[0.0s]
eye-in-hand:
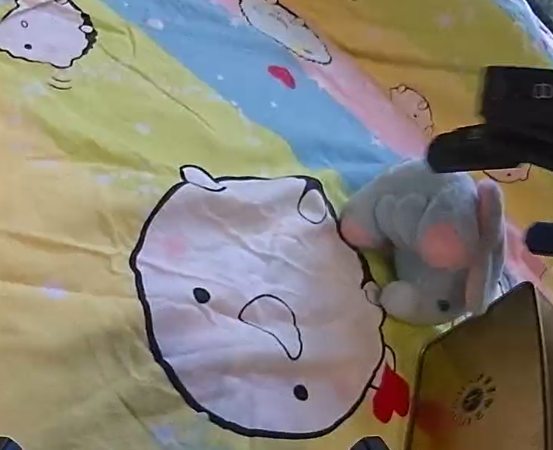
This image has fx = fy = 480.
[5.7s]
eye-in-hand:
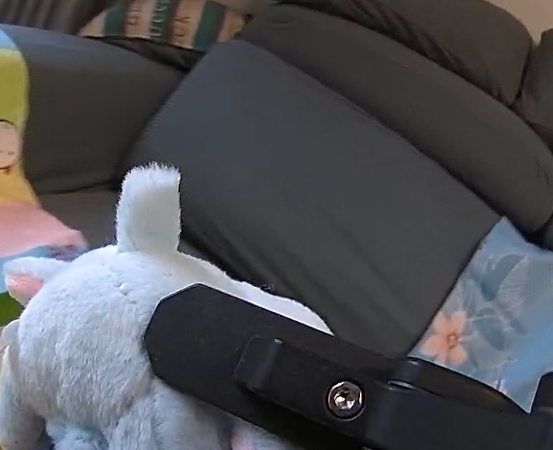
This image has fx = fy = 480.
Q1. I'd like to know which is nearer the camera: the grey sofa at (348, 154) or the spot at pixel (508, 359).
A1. The spot at pixel (508, 359).

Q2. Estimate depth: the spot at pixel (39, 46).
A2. Roughly 25.0in.

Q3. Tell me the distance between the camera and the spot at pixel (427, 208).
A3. Roughly 28.0in.

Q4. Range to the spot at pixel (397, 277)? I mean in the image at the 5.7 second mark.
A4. Roughly 26.2in.

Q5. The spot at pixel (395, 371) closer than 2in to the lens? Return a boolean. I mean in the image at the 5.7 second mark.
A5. False

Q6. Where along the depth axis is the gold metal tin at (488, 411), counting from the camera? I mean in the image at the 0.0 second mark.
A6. Roughly 7.8in.

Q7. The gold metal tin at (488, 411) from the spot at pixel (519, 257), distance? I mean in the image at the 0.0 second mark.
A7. Roughly 12.5in.

